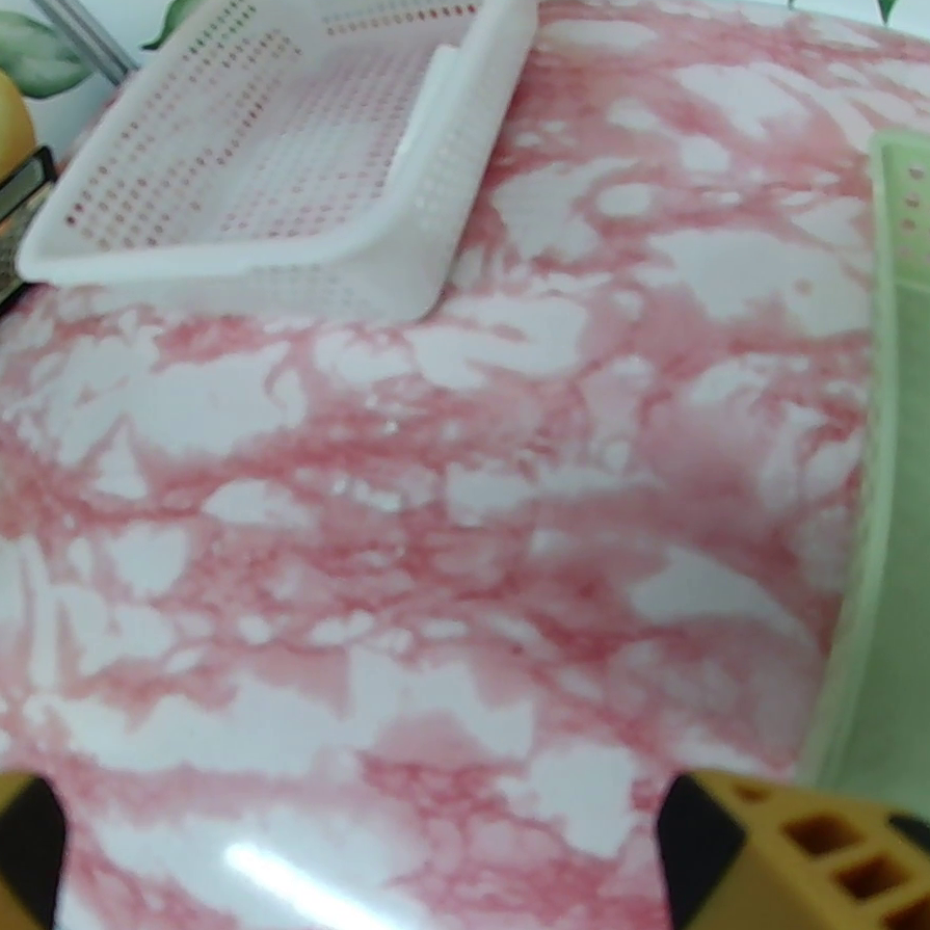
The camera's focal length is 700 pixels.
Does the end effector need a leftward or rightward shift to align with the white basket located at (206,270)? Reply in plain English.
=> To line up with the white basket located at (206,270), the gripper must shift left.
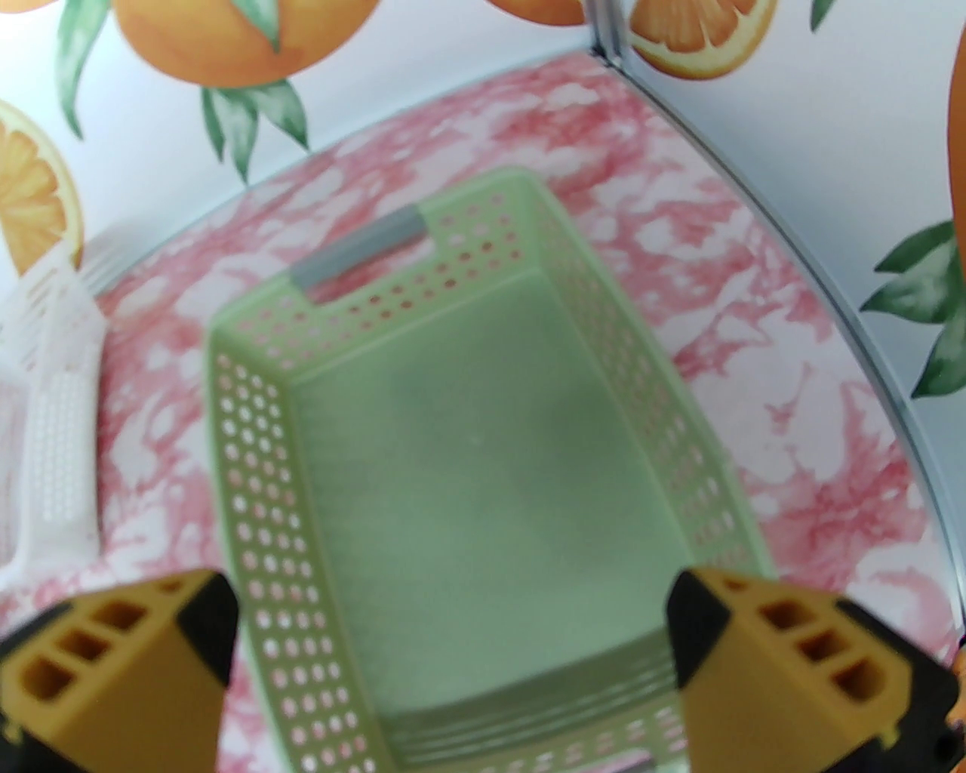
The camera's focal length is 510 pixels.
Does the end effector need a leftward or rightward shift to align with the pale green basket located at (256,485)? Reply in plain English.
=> To line up with the pale green basket located at (256,485), the gripper must shift left.
